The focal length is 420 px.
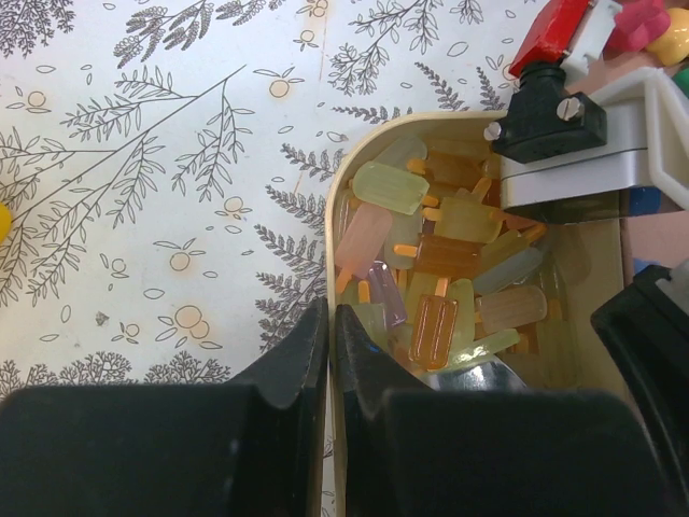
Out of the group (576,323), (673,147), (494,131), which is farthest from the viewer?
(576,323)

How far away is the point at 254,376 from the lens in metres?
0.082

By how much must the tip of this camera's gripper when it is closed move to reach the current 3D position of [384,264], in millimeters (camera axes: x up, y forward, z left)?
(17, 12, -20)

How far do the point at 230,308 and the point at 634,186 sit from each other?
148 mm

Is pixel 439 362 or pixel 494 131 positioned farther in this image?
pixel 439 362

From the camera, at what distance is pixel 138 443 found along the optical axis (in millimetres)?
31

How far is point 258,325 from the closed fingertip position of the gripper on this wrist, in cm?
4.7

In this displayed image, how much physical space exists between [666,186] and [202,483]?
102 millimetres

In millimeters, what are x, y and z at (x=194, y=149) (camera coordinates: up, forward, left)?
(50, 185, 62)

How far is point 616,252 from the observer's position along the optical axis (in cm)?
14.6

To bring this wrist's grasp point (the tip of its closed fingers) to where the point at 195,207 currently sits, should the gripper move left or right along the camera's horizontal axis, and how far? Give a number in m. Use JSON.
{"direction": "left", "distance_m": 0.060}

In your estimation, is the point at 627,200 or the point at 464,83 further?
the point at 464,83

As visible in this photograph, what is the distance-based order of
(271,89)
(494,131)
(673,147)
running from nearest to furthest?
(673,147)
(494,131)
(271,89)

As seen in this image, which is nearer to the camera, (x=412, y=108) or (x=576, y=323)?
(x=576, y=323)

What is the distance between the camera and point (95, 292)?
181mm

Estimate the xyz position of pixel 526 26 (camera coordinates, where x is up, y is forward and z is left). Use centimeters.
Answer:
(10.9, 19.3, -8.8)

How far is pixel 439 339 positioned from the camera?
0.169m

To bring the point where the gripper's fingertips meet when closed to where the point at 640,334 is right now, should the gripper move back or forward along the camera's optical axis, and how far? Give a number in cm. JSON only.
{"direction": "back", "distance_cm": 6.6}

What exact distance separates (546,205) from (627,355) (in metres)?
0.050

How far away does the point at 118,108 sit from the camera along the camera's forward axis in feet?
0.609

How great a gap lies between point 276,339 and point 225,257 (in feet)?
0.136

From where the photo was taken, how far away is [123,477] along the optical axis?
3.0cm

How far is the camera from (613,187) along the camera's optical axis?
0.096 metres

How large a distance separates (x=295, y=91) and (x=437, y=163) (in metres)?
0.075

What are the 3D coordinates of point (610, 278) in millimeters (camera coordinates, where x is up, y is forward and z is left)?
(-6, 149, -98)

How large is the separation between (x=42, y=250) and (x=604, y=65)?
0.701ft

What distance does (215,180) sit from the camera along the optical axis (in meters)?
0.185
